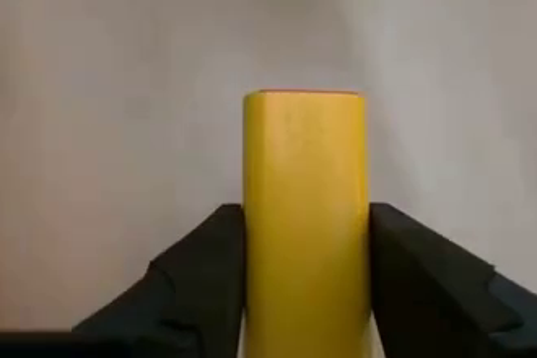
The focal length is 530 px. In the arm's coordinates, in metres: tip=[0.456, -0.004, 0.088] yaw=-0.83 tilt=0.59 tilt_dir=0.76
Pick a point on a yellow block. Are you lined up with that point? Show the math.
Yellow block: at (306, 204)
Going straight down, the gripper lands at: (308, 222)
Gap right in the picture ≈ -0.001 m
Gap up in the picture ≈ 0.001 m
Picture right, in the arm's axes = (cos(yaw), sin(yaw)) = (cos(-0.83), sin(-0.83)) = (0.675, -0.738)
Picture up, in the arm's axes = (-sin(yaw), cos(yaw)) = (0.738, 0.675)
Move = gap right × picture right + gap up × picture up = -0.001 × (0.675, -0.738) + 0.001 × (0.738, 0.675) = (0.000, 0.001) m
Target = tip + move = (0.456, -0.004) + (0.000, 0.001) = (0.456, -0.003) m
Distance to move = √(0.000² + 0.001²) = 0.001 m
Lined up (within 0.02 m)? 0.001 < 0.02, so yes
